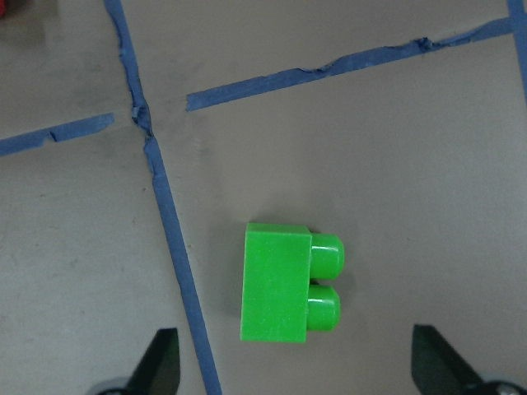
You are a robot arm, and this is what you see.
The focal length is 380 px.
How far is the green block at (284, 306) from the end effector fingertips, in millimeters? 55 mm
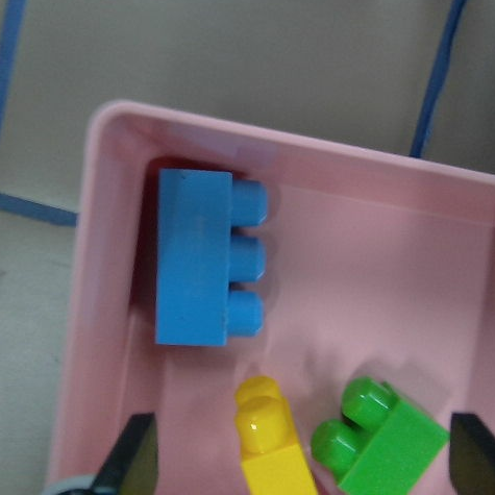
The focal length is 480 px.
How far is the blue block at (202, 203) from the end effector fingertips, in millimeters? 150 mm
